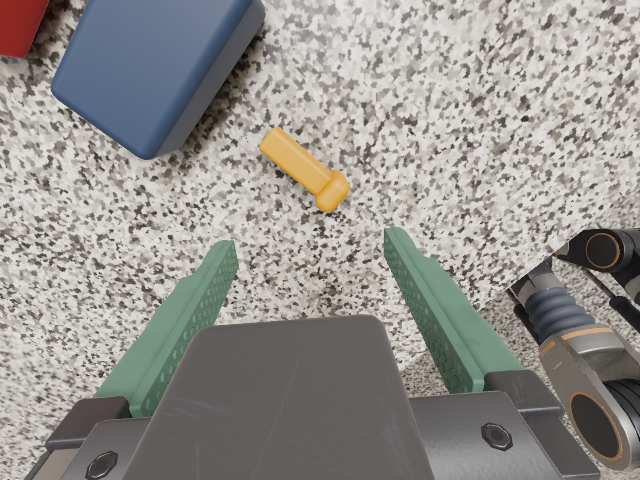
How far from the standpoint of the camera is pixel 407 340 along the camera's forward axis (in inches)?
13.88

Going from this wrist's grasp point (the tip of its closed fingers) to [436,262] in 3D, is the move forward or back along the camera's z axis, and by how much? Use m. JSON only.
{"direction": "back", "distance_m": 0.043}

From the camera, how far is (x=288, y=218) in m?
0.287

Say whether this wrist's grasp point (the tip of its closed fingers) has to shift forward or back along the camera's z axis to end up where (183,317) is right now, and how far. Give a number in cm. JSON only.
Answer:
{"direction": "back", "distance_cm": 6.3}

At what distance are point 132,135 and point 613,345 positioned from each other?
780mm

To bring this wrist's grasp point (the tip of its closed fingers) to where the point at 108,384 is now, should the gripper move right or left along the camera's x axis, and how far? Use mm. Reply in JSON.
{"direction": "left", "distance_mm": 50}

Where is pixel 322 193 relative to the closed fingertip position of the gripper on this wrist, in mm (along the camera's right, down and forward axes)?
(7, -39, 59)

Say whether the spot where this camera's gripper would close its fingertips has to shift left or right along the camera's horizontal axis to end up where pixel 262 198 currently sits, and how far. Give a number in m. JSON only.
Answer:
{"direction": "left", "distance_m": 0.047}

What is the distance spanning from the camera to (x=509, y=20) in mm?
227

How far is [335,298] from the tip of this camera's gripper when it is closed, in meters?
0.169

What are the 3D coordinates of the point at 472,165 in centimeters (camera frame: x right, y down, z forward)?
(13.6, -6.6, 27.1)

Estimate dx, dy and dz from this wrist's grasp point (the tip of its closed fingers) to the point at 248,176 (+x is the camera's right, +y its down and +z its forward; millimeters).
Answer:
(-58, -60, 101)

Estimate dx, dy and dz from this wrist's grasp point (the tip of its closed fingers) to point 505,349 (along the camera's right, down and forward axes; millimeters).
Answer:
(55, 25, -87)

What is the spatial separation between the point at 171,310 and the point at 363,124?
0.210m

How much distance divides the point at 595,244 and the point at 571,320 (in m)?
0.322

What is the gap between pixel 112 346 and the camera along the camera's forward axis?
34.6cm

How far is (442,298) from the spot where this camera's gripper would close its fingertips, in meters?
0.082

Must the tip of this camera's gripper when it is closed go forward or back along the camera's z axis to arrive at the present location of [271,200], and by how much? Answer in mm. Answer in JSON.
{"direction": "forward", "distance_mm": 111}

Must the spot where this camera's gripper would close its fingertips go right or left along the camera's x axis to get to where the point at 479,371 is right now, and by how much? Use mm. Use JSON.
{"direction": "right", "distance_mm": 46}

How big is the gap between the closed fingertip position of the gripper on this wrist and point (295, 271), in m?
0.147
